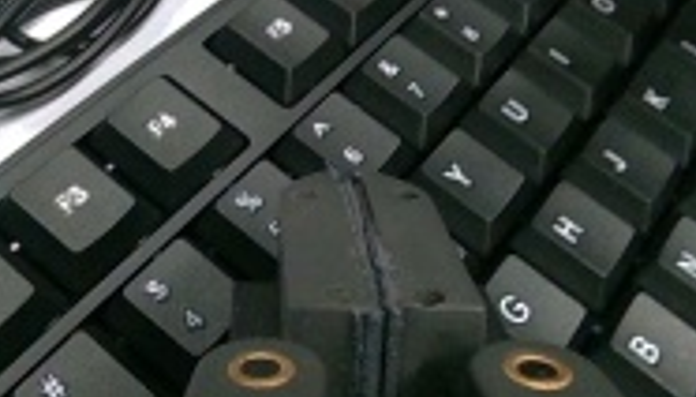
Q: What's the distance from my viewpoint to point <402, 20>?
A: 155 mm
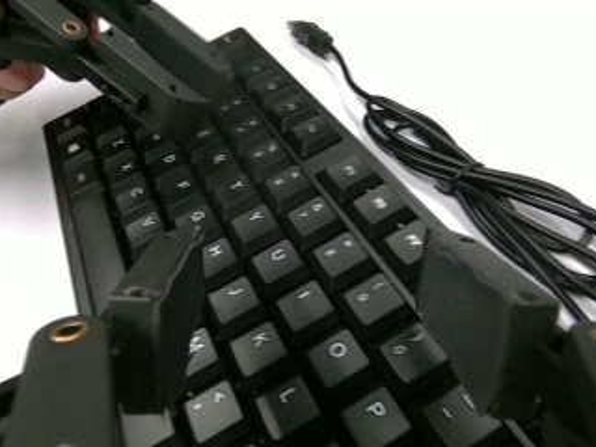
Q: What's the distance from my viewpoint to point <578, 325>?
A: 66 mm
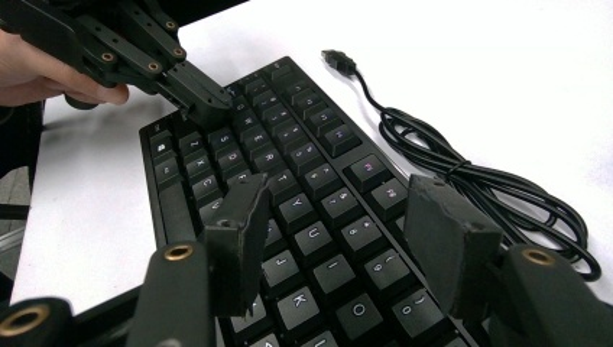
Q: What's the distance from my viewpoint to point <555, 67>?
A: 207 mm
